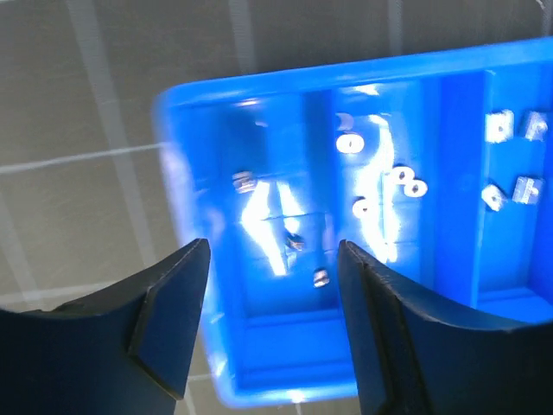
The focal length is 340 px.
Of the spot at (89, 56) and the spot at (404, 263), the more remote from the camera is the spot at (404, 263).
From the viewpoint of this photo, the spot at (376, 370) is 9 cm away.
The z-distance from the camera to the spot at (458, 148) is 22 cm.
The camera sees the spot at (236, 38) at a depth of 23 cm.
As the crow flies, the spot at (89, 56) to the spot at (353, 381) is 28 cm.
By my estimate, the spot at (446, 122) is 23 cm from the camera.
